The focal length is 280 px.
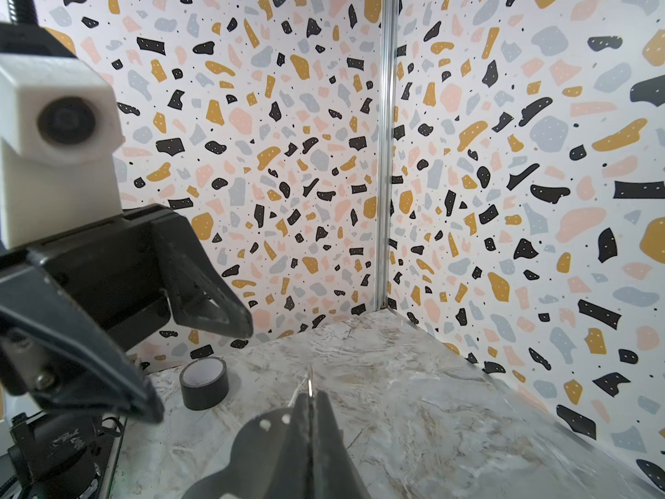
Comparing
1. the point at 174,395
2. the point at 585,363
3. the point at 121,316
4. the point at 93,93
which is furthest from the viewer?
the point at 174,395

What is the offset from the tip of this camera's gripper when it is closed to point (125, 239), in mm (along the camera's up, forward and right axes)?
(55, 49, -104)

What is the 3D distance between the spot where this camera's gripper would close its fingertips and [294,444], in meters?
0.024

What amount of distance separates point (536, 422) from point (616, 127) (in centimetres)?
47.1

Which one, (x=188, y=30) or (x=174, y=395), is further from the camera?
(x=188, y=30)

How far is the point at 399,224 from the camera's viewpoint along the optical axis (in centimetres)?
88.0

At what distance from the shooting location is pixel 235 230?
0.733 meters

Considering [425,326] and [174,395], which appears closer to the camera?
[174,395]

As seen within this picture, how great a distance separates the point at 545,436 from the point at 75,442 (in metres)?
0.720

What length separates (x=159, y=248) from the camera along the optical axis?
0.154 metres

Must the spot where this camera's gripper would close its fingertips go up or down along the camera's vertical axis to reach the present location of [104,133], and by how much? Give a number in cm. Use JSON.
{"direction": "up", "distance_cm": 9.8}

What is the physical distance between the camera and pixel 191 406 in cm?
53.1

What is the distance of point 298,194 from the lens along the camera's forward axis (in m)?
0.790

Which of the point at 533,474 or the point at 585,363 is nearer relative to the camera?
the point at 533,474

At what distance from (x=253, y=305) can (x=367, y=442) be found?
1.485 ft

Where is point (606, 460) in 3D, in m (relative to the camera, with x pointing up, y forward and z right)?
(-0.309, 0.476, 0.428)

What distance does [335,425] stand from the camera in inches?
3.11

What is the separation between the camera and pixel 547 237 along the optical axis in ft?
1.778

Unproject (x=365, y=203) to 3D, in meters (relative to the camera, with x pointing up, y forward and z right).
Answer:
(0.135, 0.889, 0.100)

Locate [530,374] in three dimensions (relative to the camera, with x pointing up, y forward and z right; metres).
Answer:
(-0.234, 0.596, 0.394)

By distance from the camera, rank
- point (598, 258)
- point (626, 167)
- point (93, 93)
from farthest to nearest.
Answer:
point (598, 258), point (626, 167), point (93, 93)

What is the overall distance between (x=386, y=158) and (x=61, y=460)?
896 mm

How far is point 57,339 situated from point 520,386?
29.60 inches

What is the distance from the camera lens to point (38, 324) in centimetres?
9.5

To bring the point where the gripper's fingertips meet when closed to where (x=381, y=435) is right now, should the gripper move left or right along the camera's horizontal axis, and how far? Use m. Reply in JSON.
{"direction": "right", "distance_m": 0.092}

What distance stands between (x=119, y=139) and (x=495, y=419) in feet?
2.176

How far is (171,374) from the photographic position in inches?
24.53
